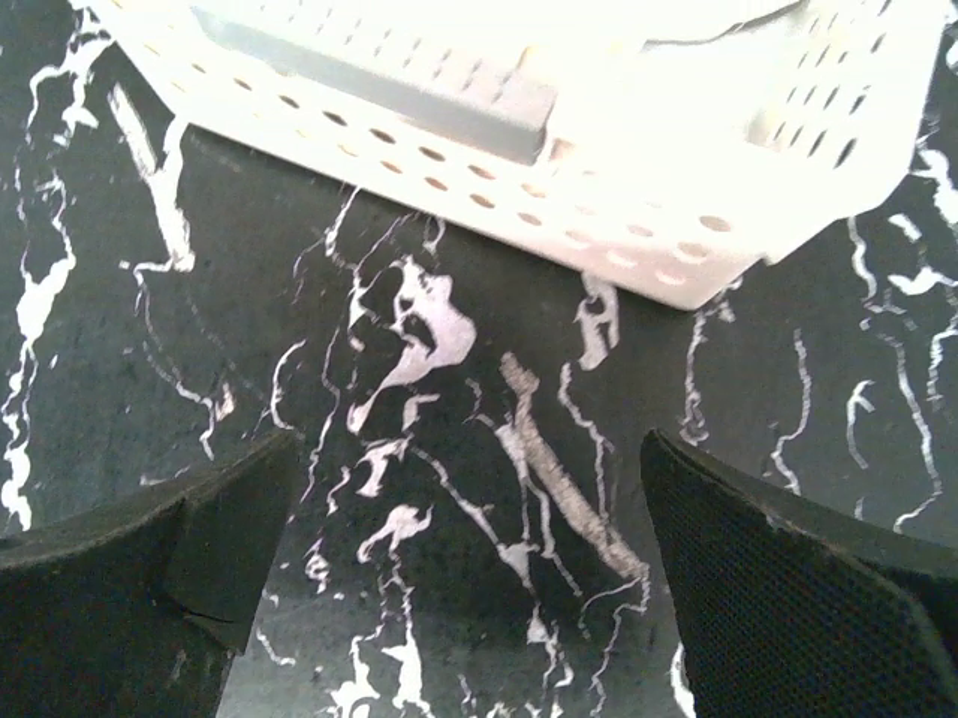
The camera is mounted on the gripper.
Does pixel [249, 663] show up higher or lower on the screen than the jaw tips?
lower

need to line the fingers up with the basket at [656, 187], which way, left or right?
right

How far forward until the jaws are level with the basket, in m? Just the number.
0.028

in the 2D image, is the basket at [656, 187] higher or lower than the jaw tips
higher

